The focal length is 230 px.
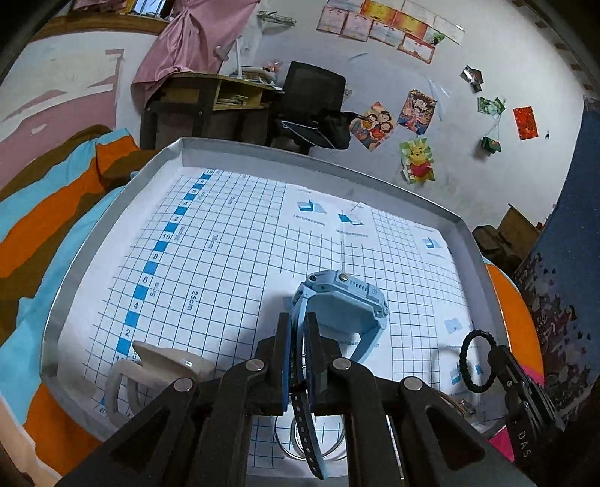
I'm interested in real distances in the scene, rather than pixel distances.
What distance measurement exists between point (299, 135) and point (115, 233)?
50.11 inches

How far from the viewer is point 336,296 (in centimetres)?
11.6

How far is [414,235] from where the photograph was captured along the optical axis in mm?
230

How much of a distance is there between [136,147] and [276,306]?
71.4 centimetres

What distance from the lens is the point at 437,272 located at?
0.205m

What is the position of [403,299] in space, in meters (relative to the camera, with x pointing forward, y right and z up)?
(0.175, 0.088, -0.032)

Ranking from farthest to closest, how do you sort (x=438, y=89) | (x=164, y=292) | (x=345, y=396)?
(x=438, y=89), (x=164, y=292), (x=345, y=396)

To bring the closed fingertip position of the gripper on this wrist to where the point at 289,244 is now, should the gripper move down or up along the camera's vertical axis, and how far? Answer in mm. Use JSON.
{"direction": "up", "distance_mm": 48}

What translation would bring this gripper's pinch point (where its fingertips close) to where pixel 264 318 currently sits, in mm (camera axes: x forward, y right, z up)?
(10, -19, -1)

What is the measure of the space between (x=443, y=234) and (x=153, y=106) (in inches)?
43.05

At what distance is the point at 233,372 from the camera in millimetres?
69

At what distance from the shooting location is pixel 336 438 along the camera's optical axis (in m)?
0.105

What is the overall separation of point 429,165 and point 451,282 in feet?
6.236

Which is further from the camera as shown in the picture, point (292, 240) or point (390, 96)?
point (390, 96)

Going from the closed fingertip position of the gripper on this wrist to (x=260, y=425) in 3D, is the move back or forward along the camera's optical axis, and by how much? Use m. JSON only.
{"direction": "back", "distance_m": 0.030}

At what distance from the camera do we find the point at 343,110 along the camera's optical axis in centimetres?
152.0

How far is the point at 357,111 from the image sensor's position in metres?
1.501

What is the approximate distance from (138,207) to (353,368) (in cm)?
18.9

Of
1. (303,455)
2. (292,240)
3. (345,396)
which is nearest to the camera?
(345,396)

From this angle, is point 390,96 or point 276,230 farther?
point 390,96

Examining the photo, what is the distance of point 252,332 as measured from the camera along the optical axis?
133 mm

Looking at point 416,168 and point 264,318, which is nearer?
point 264,318

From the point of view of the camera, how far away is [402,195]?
0.764 ft

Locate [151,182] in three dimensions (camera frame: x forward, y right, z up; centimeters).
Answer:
(16.8, -12.9, 7.0)

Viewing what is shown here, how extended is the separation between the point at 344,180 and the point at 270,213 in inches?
3.54

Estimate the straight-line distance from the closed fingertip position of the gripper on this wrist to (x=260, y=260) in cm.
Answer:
5.6

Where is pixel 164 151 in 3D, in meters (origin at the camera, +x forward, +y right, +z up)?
(0.176, -0.126, 0.105)
